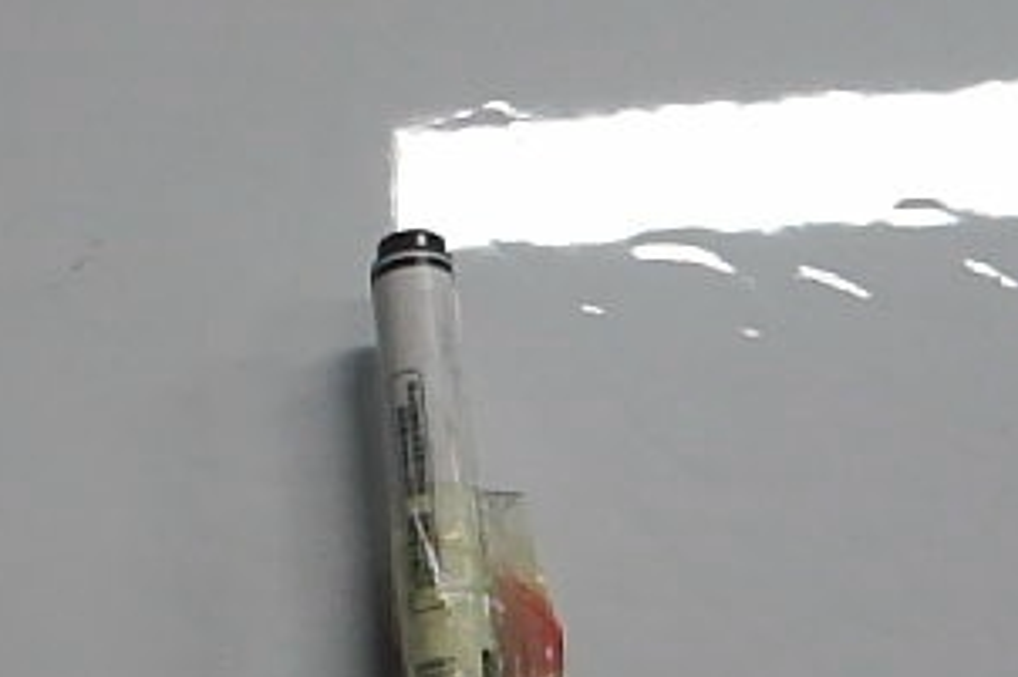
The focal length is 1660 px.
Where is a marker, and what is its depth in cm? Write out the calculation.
Location: (433, 490)
Edge pixels: (395, 621), (489, 610)
Size in the image = sqrt((489 - 395)^2 + (621 - 610)^2) = 95 px
Physical size ≈ 1.6 cm
Distance = focal length * physical size / size in the image = 1660 * 1.6 / 95 = 28.0 cm
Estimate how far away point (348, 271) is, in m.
0.321
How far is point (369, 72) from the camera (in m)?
0.335
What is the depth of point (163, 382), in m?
0.312
